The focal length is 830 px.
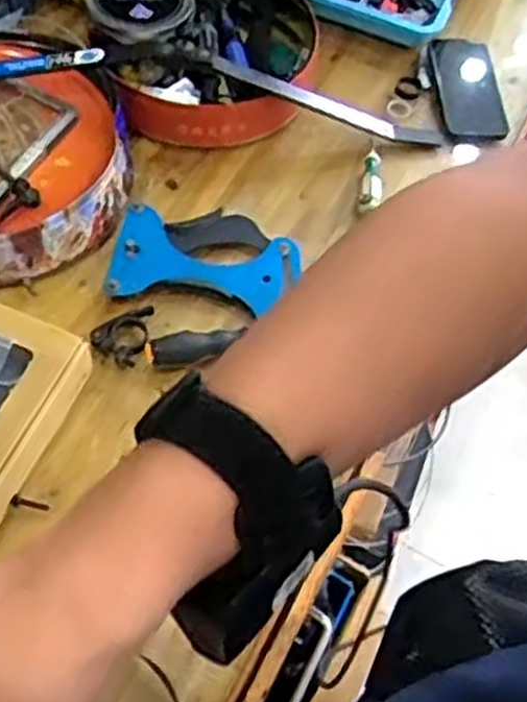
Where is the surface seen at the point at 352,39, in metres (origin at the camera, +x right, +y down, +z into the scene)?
(0.119, -0.421, 1.094)

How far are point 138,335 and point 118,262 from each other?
8.2 centimetres

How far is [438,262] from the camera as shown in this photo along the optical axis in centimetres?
27.9

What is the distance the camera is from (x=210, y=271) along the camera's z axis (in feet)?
2.82

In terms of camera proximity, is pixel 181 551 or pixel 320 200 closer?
pixel 181 551

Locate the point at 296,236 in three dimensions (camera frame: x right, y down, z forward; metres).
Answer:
(0.039, -0.136, 0.969)

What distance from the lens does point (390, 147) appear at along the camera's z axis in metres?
0.99

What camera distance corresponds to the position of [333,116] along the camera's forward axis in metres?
0.95

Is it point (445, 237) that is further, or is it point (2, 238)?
point (2, 238)

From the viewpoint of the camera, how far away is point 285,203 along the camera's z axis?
0.96m

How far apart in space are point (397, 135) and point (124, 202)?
343 mm

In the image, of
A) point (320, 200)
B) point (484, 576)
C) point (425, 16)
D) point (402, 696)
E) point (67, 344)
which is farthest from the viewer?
point (425, 16)

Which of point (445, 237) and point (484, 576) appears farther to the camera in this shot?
point (484, 576)

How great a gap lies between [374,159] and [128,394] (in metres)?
0.41

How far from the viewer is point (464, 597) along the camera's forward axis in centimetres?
47.7

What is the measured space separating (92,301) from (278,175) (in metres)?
0.27

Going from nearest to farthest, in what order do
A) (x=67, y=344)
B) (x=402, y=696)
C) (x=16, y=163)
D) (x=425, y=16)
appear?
(x=402, y=696)
(x=67, y=344)
(x=16, y=163)
(x=425, y=16)

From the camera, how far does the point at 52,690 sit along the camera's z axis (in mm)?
222

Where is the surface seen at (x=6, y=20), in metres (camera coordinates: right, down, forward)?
(-0.317, -0.408, 0.994)

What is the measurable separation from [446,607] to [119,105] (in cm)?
64.3

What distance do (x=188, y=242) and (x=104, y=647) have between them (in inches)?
26.90

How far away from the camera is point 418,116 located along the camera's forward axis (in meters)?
1.02

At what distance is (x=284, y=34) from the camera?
1.10 m
